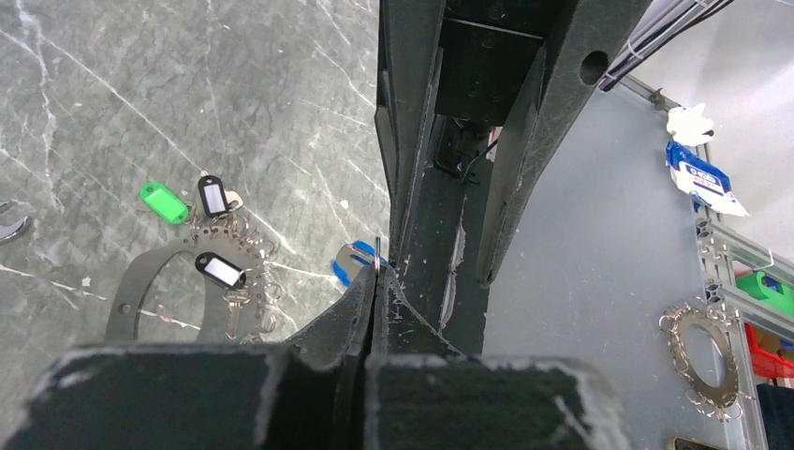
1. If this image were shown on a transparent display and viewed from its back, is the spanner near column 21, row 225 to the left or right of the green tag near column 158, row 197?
right
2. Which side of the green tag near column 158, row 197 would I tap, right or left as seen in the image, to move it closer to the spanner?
right
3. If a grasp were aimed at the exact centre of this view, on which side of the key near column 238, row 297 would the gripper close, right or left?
right
